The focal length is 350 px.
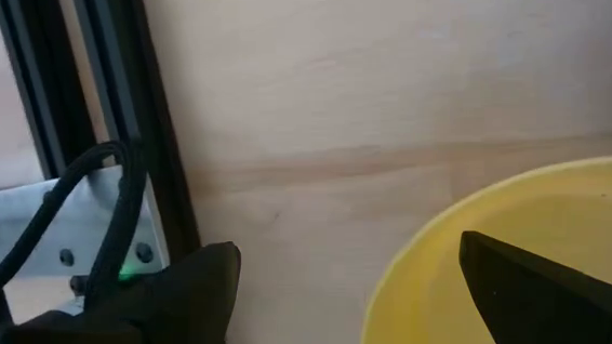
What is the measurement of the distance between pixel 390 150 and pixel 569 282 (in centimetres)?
8.0

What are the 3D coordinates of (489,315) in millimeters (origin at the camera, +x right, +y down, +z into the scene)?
(49, 38, 90)

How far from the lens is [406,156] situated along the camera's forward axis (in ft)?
0.450

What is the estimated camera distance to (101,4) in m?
0.165

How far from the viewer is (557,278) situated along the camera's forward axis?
7.0 cm

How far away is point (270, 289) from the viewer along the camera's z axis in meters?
0.174

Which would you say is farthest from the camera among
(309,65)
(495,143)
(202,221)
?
(202,221)

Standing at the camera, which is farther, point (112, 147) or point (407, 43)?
point (112, 147)

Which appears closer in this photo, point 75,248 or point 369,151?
point 369,151

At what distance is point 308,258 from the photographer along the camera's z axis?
0.533 ft

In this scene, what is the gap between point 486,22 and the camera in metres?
0.119

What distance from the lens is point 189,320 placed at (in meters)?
0.074

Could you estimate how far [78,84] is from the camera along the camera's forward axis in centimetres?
19.4

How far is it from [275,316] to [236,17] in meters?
0.144

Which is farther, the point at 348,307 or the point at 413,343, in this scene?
the point at 348,307

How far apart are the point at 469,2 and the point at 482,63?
0.82 inches

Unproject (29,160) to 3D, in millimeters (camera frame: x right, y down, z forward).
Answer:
(-167, -7, 213)

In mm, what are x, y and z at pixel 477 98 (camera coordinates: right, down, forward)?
(61, -26, 124)

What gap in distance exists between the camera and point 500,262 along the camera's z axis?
8.4 cm

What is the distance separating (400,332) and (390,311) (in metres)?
0.011

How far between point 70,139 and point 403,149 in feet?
0.581

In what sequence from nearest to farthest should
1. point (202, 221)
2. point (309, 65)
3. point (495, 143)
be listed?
point (495, 143) → point (309, 65) → point (202, 221)

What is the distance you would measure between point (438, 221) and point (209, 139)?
0.112m
